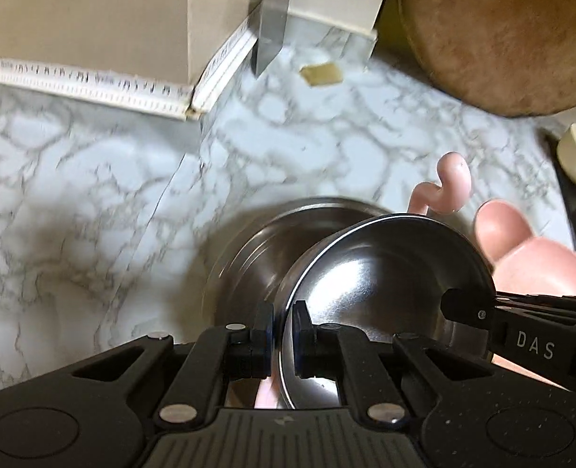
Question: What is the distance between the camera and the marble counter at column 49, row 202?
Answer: about 275 millimetres

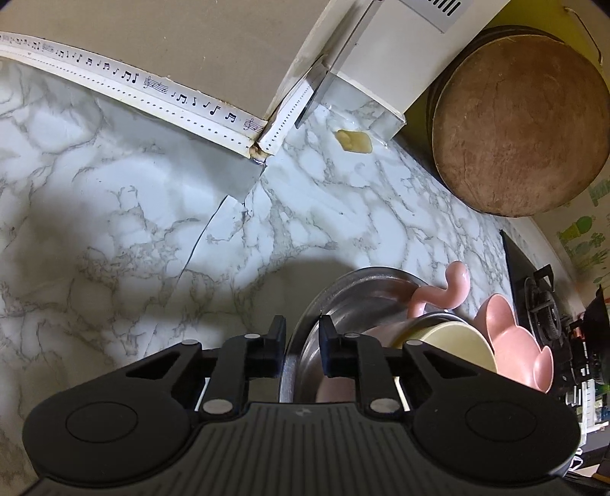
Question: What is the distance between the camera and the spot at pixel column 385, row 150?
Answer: about 406 millimetres

